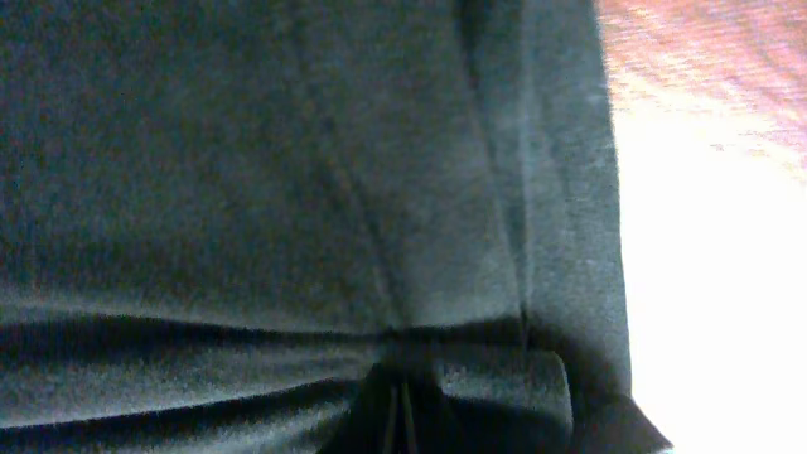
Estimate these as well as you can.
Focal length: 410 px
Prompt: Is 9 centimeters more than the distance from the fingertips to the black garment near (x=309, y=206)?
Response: yes

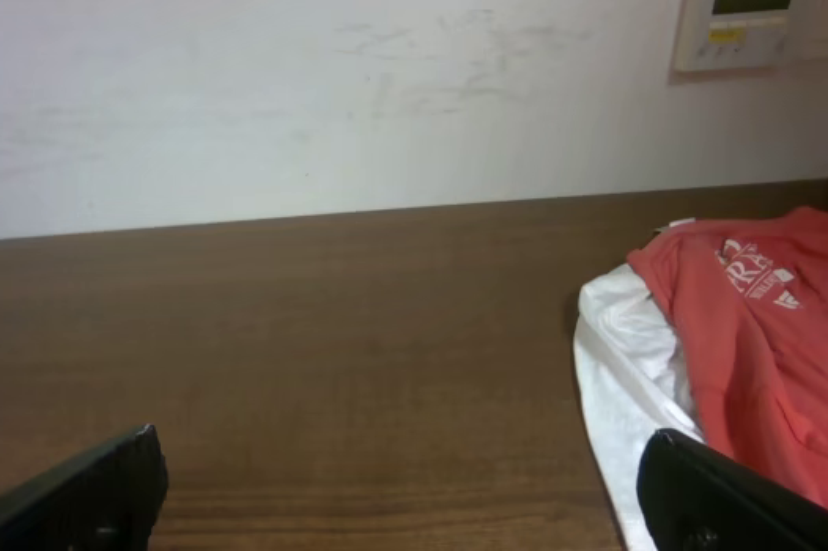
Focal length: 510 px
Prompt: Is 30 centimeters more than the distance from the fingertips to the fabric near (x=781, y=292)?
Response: no

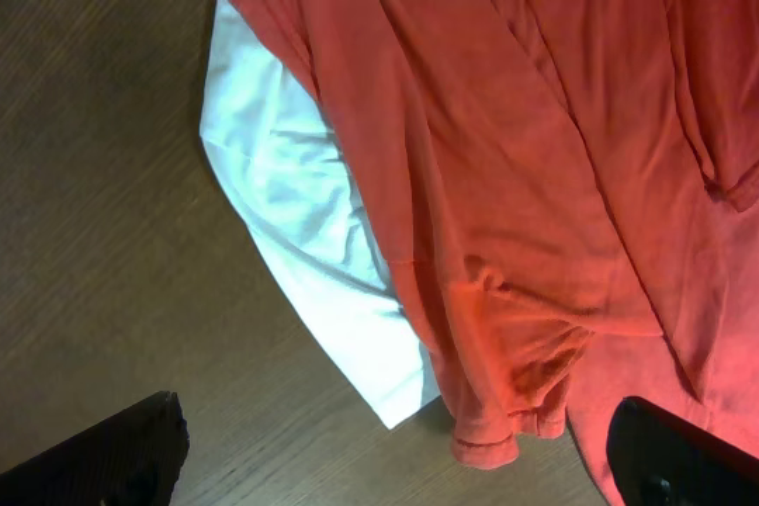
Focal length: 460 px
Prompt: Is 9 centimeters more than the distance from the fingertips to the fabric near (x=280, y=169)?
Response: no

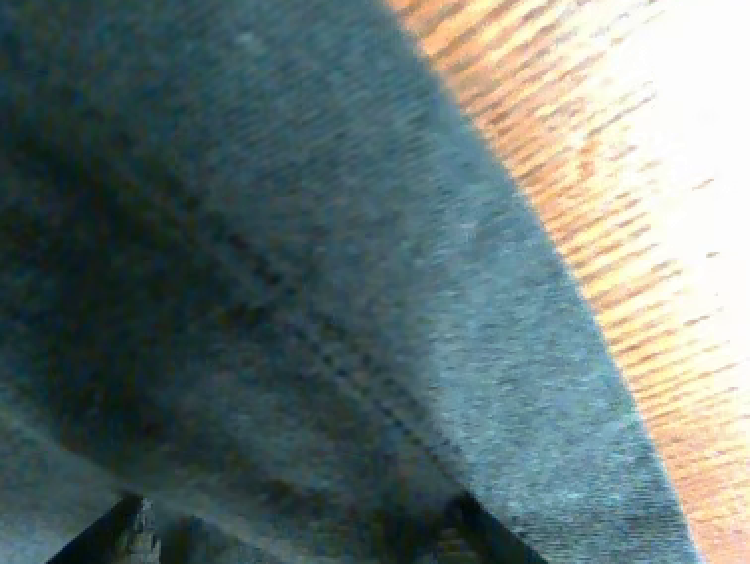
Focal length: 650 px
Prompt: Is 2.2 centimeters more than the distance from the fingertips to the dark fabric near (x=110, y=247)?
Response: no

